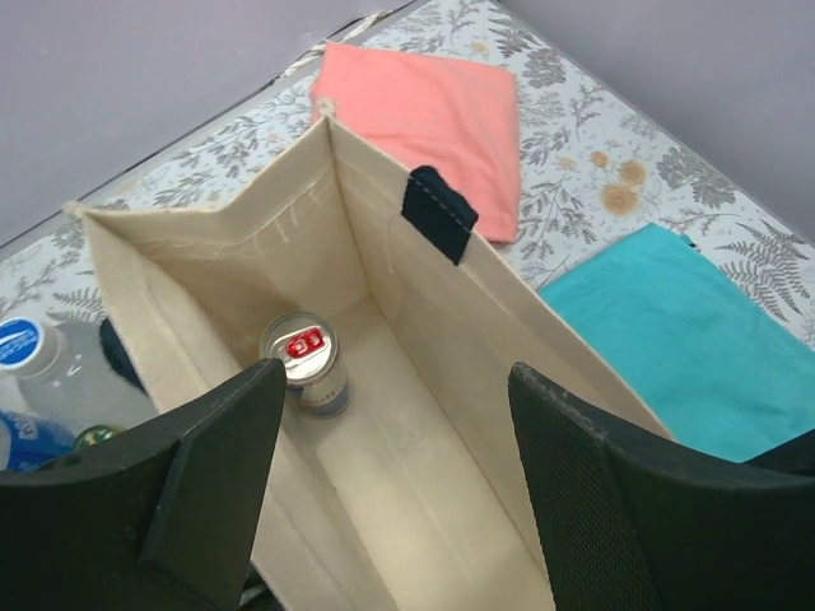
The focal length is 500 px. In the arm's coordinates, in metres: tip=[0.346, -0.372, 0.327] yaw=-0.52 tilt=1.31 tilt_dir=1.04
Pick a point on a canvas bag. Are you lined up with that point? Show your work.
Canvas bag: pixel (397, 508)
Where the gripper would land if it went straight down: (383, 478)
Error right in the image: about 0.013 m
Error up in the image: about -0.023 m
Image right, in the arm's axes = (cos(yaw), sin(yaw)) = (cos(-0.52), sin(-0.52)) = (0.868, -0.497)
Image up, in the arm's axes = (-sin(yaw), cos(yaw)) = (0.497, 0.868)
Move = error right * image right + error up * image up = 0.013 * (0.868, -0.497) + (-0.023) * (0.497, 0.868) = (0.000, -0.026) m
Target = tip + move = (0.346, -0.372) + (0.000, -0.026) = (0.346, -0.398) m
Length of the move = sqrt(0.000^2 + (-0.026)^2) = 0.026 m
Lined up (within 0.02 m)? 0.026 >= 0.02, so no
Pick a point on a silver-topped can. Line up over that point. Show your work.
Silver-topped can: pixel (298, 337)
Where the gripper would land if it went straight down: (383, 478)
Error right in the image: about -0.058 m
Error up in the image: about 0.075 m
Image right, in the arm's axes = (cos(yaw), sin(yaw)) = (cos(-0.52), sin(-0.52)) = (0.868, -0.497)
Image up, in the arm's axes = (-sin(yaw), cos(yaw)) = (0.497, 0.868)
Move = error right * image right + error up * image up = -0.058 * (0.868, -0.497) + 0.075 * (0.497, 0.868) = (-0.013, 0.094) m
Target = tip + move = (0.346, -0.372) + (-0.013, 0.094) = (0.333, -0.278) m
Length of the move = sqrt((-0.013)^2 + 0.094^2) = 0.095 m
Lined up before moving (within 0.02 m)? 0.095 >= 0.02, so no
